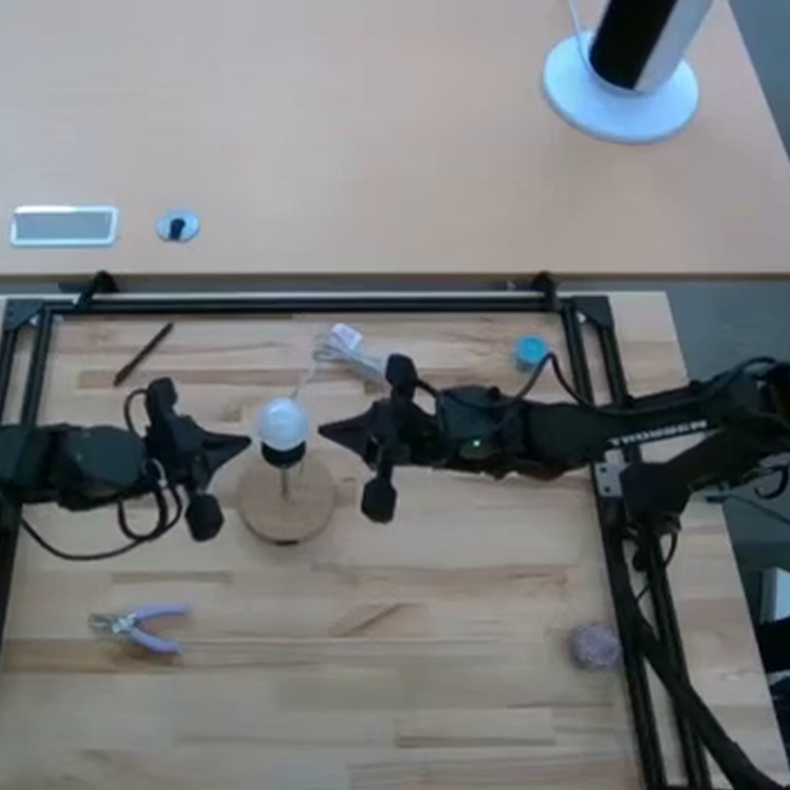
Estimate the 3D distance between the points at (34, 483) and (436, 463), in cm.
42.3
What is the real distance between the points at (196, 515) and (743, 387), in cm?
55.2
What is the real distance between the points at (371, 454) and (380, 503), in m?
0.062
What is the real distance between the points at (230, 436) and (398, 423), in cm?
20.9
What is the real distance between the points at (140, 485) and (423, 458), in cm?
30.8
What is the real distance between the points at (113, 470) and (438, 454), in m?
0.342
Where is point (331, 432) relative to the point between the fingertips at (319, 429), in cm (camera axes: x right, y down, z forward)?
1.3, 0.2, -1.4
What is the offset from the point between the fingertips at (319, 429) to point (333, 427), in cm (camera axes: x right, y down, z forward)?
1.5, -0.3, -1.4
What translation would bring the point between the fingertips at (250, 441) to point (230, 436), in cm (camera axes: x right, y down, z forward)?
-2.3, -0.6, -1.6
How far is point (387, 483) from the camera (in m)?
0.776
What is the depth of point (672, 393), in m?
0.700
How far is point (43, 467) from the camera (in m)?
0.735
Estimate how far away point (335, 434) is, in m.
0.830
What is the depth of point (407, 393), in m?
0.828
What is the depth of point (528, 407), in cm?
77.0
